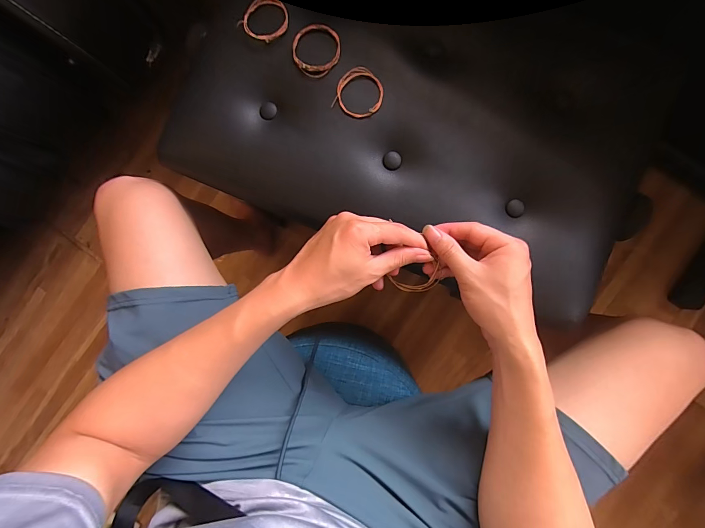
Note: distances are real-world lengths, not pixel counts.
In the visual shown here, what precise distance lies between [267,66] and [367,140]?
0.149m

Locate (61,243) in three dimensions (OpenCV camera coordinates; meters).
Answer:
(-0.848, -0.061, 0.988)

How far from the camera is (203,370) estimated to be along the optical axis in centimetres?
30.8

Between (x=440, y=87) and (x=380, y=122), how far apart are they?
79 millimetres

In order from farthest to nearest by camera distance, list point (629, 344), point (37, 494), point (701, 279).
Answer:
point (701, 279) → point (629, 344) → point (37, 494)

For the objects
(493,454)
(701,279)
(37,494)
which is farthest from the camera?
(701,279)

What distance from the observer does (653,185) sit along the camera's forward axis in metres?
0.918

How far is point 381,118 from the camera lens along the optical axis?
392 millimetres

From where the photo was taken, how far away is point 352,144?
1.298 feet

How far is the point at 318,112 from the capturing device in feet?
1.302

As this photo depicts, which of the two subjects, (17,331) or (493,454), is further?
(17,331)

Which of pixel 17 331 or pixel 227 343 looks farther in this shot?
pixel 17 331

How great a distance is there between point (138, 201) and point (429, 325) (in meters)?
0.725

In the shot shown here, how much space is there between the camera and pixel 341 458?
380mm

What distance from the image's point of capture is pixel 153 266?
1.302 feet

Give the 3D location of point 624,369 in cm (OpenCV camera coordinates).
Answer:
(29.4, 11.4, 36.7)

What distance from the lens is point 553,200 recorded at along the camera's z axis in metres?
0.397

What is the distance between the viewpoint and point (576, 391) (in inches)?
14.81

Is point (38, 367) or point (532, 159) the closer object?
point (532, 159)

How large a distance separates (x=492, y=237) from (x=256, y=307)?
0.231 meters

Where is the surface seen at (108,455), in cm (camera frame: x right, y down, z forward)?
(-20.3, 16.0, 28.2)

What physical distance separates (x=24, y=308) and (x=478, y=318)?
4.347 ft

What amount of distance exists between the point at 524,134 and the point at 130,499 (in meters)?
0.603
